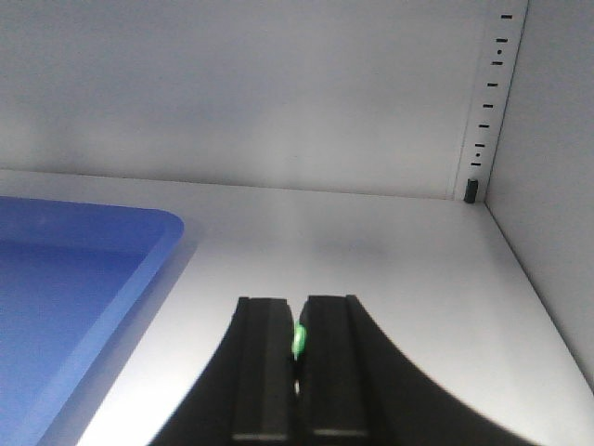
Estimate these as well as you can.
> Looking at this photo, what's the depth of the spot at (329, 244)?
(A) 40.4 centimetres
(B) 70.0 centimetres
(A)
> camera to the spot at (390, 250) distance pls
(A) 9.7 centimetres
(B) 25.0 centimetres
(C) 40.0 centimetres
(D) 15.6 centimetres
(C)
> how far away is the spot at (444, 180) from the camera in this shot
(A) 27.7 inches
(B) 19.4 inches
(B)
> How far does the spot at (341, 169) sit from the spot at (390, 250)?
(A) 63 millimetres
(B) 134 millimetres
(B)
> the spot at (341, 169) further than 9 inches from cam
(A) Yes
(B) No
(A)
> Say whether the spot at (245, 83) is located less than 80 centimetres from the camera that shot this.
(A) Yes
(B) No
(A)
